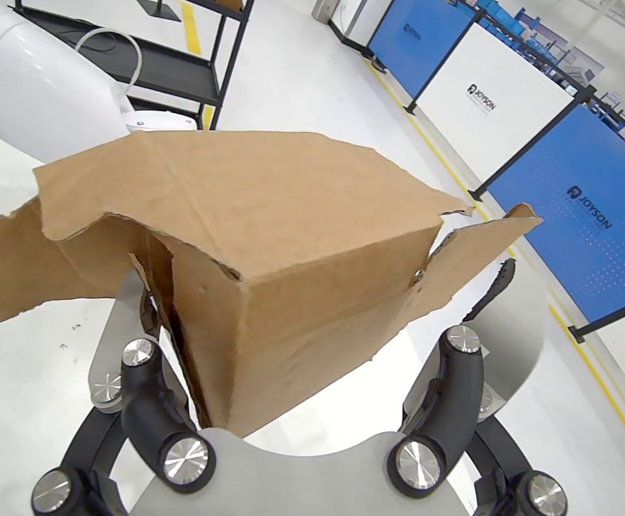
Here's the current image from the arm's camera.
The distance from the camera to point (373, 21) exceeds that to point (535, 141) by 94 cm.
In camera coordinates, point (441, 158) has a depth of 285 cm.
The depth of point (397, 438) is 6 cm.
